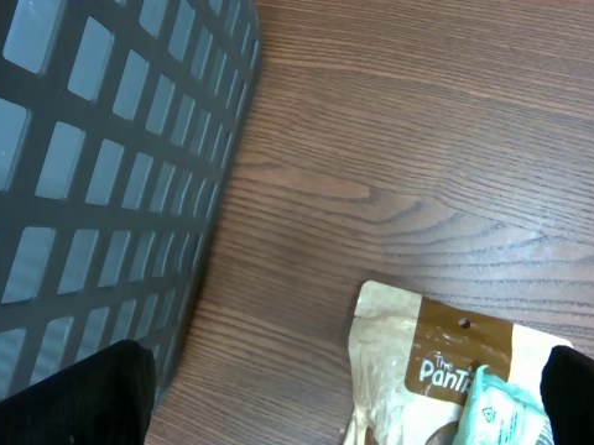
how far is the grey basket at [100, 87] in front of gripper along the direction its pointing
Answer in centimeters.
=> About 7.9 cm, forward only.
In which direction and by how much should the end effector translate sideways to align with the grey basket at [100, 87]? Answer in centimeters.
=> Close to 8.6 cm left.
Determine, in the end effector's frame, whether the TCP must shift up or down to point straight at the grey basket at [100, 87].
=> It's up.
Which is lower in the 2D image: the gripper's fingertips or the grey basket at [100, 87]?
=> The gripper's fingertips are lower in the 2D image.
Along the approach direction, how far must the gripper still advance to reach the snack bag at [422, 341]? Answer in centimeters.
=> About 14.1 cm.
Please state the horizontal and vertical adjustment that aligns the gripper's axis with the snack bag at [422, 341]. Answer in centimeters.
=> Go 5.6 cm right and 12.2 cm down.
